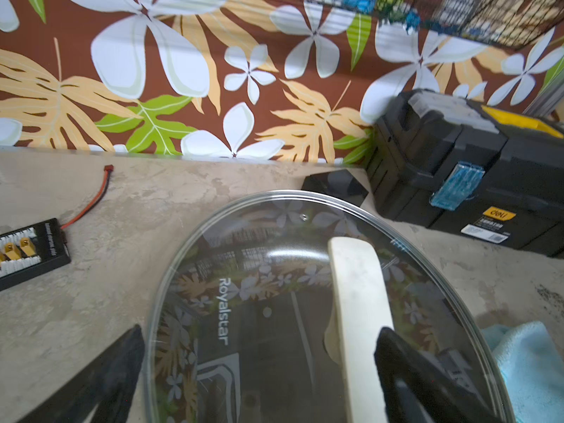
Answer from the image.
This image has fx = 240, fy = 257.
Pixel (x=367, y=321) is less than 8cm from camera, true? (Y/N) N
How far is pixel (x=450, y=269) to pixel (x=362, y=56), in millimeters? 394mm
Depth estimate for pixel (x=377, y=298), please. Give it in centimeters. 17.3cm
